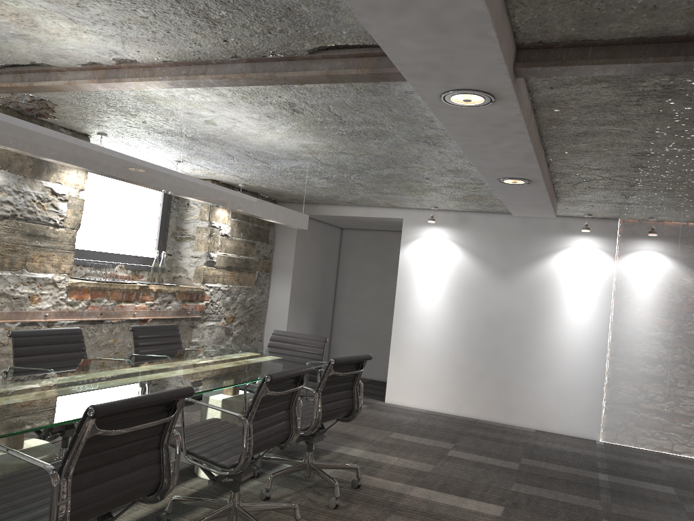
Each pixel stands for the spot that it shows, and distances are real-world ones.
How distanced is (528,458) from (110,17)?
14.1 ft

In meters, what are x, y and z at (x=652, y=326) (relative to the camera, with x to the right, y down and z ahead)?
(1.10, 0.24, 2.17)

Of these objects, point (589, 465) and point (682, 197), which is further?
point (589, 465)

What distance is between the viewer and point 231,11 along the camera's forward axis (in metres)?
2.07

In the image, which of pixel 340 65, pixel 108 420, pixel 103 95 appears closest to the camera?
pixel 108 420

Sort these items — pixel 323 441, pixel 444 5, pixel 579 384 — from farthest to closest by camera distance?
pixel 579 384
pixel 323 441
pixel 444 5

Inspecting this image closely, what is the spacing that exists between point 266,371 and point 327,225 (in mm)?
4624

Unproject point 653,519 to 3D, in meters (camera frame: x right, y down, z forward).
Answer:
(0.88, 0.74, 1.73)

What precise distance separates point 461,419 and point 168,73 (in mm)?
4646

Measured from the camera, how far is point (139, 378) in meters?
2.87

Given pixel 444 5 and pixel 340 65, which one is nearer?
pixel 444 5

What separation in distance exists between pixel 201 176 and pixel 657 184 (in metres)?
4.37

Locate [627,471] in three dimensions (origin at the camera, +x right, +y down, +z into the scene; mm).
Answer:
(1233, 926, 2637)

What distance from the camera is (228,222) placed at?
20.6ft

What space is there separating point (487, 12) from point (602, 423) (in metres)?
4.80

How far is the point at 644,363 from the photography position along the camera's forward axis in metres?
2.36

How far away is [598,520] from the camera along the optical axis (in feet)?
11.8

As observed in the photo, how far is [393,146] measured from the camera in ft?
12.5

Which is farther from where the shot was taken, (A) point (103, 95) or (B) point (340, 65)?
(A) point (103, 95)

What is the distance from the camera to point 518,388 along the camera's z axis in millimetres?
6079

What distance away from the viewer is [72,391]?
245 cm

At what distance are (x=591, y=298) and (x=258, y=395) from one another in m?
4.31

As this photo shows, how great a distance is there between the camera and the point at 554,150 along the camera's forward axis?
3.50 m
